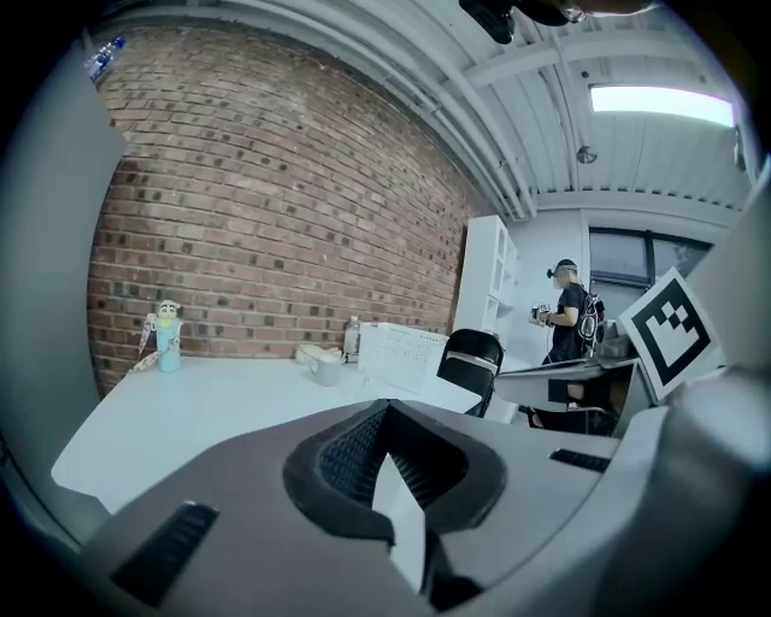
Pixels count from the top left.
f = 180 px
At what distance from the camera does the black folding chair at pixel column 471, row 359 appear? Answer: 50.9 inches
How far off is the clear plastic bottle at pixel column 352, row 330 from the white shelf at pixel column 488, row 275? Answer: 42.8 inches
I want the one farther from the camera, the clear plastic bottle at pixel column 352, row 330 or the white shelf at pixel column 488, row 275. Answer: the white shelf
